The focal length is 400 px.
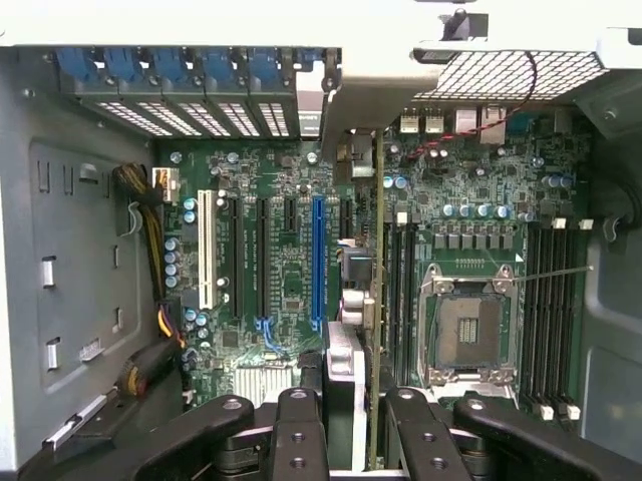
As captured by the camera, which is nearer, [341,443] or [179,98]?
[341,443]

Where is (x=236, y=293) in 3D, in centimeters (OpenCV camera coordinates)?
(-6.2, 3.5, 29.2)

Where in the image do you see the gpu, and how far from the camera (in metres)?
[348,372], 0.122 metres

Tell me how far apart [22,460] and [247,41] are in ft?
0.61

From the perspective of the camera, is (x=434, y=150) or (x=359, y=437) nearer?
(x=359, y=437)

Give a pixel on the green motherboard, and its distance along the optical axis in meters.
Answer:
(292, 291), 0.295 meters

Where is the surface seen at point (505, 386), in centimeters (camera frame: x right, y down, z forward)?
(14.1, 10.7, 29.8)

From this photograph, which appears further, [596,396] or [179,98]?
[596,396]

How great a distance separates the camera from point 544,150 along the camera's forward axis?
0.29 m

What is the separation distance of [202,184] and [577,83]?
0.805 feet

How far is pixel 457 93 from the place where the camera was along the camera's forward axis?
0.24 metres

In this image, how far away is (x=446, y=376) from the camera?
0.983 feet

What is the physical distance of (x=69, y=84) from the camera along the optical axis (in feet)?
0.58

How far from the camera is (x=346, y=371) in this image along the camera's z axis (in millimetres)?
122

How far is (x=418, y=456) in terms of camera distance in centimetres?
7.7

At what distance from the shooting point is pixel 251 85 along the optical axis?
18.0 cm

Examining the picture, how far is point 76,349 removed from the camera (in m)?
0.20

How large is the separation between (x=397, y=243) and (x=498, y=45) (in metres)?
0.17
